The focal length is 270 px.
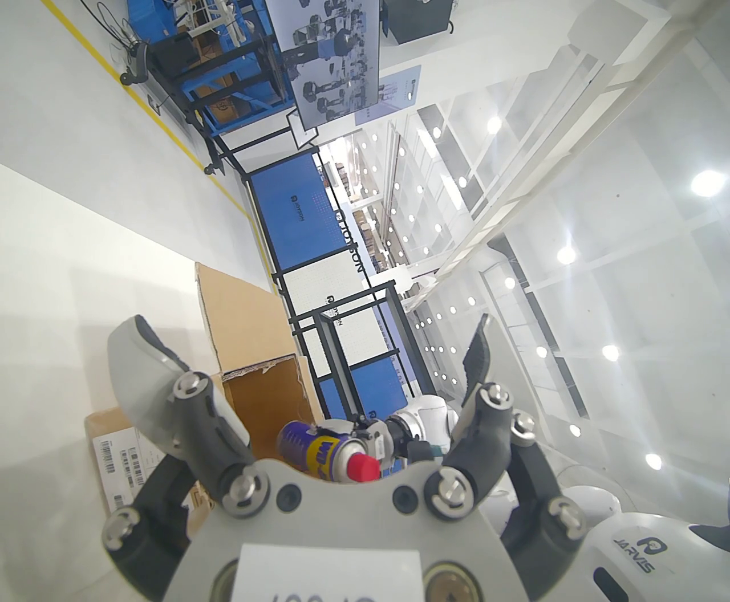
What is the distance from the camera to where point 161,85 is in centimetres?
196.2

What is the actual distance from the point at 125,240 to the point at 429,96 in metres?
4.37

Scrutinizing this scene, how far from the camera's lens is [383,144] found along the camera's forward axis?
4.58m

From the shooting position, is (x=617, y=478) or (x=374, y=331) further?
(x=617, y=478)

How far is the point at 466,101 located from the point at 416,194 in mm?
1712

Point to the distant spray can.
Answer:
[318,450]

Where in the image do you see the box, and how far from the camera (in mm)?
(246, 335), 348 mm

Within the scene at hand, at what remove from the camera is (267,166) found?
3806mm

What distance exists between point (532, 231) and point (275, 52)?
187.41 inches

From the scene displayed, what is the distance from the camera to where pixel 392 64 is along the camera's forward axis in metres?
3.02

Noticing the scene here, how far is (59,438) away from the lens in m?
0.23

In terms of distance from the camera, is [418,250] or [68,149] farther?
[418,250]

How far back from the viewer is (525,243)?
491.1cm

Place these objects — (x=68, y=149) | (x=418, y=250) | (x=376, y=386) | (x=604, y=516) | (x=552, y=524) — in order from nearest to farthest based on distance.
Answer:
(x=552, y=524)
(x=604, y=516)
(x=68, y=149)
(x=376, y=386)
(x=418, y=250)

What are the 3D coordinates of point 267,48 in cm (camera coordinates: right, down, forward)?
(-61.4, -195.3, 195.8)

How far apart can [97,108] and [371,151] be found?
13.736 ft

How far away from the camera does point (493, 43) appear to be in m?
3.09

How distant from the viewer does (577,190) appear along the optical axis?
4.15m

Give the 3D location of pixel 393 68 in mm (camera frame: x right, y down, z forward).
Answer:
(516, -2753, 3040)
